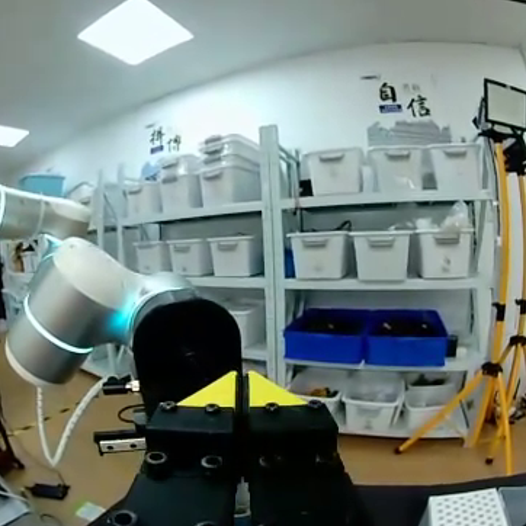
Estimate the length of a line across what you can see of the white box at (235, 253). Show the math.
Actual size: about 22.6 cm
Edge pixels: (235, 235), (237, 275)
Size in the image = sqrt((237 - 235)^2 + (275 - 235)^2) = 40 px
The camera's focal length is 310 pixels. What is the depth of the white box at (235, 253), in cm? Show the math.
Distance from the camera = focal length * actual size / size in the image = 310 * 22.6 / 40 = 175.2 cm
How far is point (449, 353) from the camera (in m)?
1.28
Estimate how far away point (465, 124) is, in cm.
150.6
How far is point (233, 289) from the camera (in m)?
2.29
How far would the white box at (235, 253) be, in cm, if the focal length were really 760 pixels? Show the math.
Distance from the camera = focal length * actual size / size in the image = 760 * 22.6 / 40 = 429.4 cm
